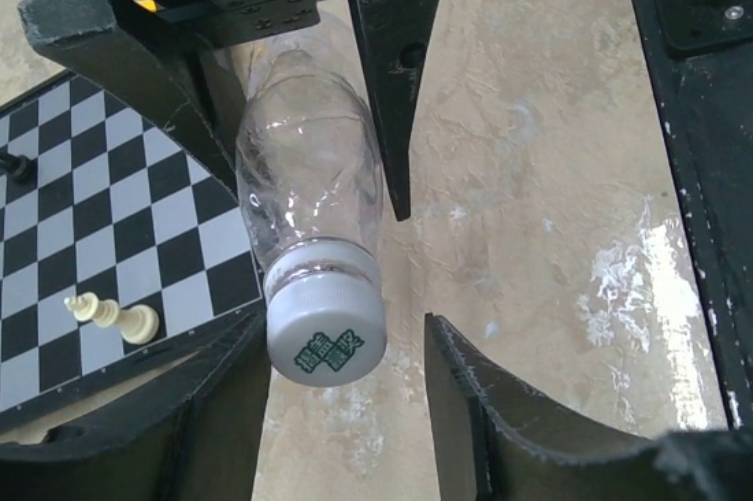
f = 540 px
1. Does dragging the chessboard at column 122, row 219 leftward take it away from the middle of the image?
yes
2. Suppose the wrist-camera picture is spun 180 degrees. Of the white cap at column 326, row 318 or the bottle at column 307, row 151, which ends up closer to the image's top?
the white cap
